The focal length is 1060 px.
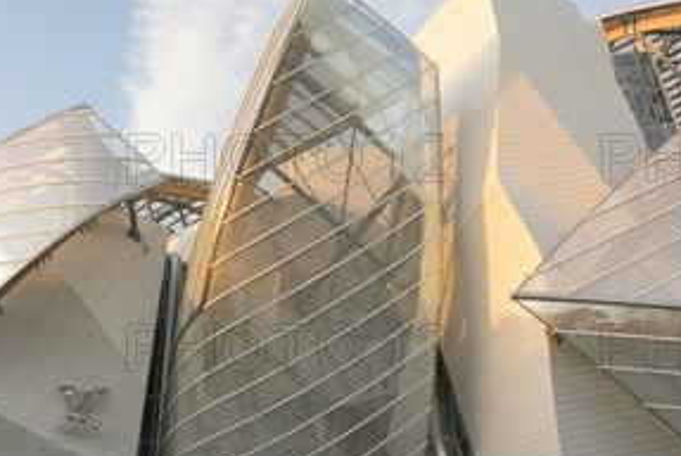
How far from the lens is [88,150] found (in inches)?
1307

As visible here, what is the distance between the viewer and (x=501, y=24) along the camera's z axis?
3277 centimetres

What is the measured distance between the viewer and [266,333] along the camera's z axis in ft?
94.2

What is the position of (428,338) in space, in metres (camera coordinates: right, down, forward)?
(2.45, 3.07, 29.63)

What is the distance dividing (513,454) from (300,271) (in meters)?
7.45

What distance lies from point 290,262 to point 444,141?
6978 mm

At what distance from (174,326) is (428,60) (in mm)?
11548

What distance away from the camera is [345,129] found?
3029 centimetres

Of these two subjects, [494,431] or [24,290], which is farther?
[24,290]

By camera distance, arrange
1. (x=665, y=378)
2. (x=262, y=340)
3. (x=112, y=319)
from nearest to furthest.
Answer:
(x=665, y=378)
(x=262, y=340)
(x=112, y=319)

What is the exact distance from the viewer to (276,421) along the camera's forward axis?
93.4 feet

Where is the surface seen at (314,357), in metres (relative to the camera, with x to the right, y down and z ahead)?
(-0.70, 3.49, 28.75)

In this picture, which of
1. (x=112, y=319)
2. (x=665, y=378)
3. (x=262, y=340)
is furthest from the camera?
(x=112, y=319)

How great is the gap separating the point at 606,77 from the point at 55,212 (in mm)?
17621

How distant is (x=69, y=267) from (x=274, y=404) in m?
9.81

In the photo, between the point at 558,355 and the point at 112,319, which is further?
the point at 112,319

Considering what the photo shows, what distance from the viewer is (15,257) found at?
97.0ft

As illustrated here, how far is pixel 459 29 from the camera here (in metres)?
35.1

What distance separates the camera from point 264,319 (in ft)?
94.4

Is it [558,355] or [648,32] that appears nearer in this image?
[558,355]

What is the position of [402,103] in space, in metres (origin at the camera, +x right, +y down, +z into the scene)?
(1.81, -3.64, 31.05)

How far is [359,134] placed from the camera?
3033 centimetres

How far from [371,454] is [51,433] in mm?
10455
